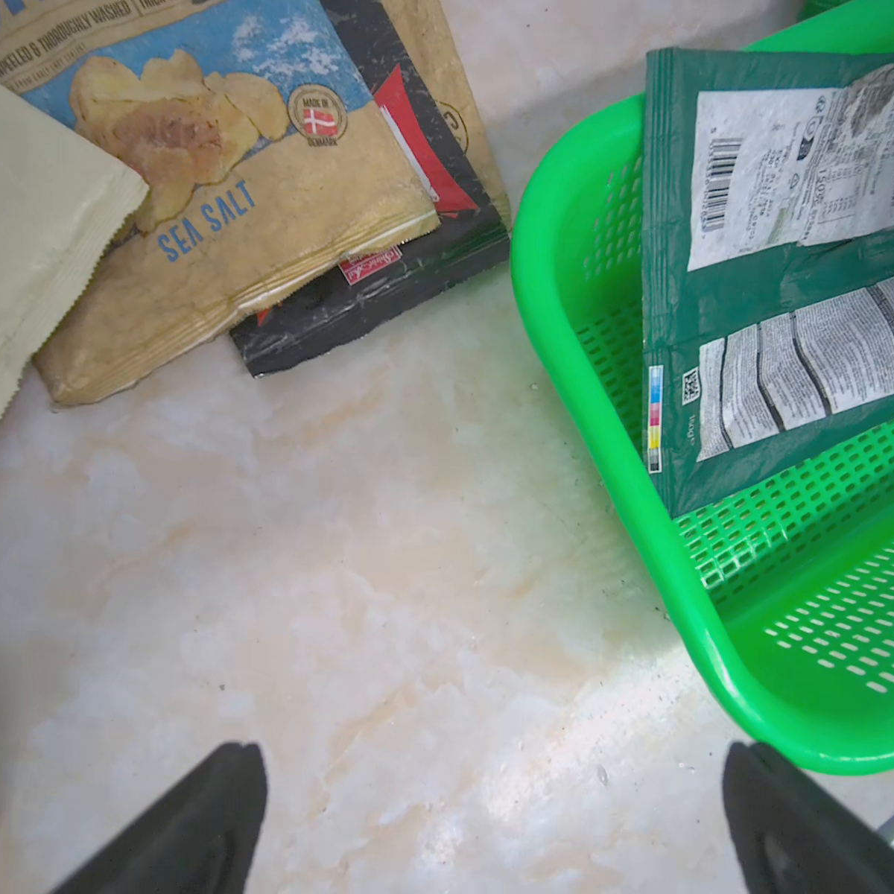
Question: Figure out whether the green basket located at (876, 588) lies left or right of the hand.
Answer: Right

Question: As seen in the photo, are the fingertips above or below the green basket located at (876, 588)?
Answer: Below

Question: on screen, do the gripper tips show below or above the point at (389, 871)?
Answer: Above

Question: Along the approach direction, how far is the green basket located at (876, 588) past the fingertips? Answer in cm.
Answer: 14 cm

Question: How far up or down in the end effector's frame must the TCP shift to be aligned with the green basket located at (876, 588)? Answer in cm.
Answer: Down 8 cm

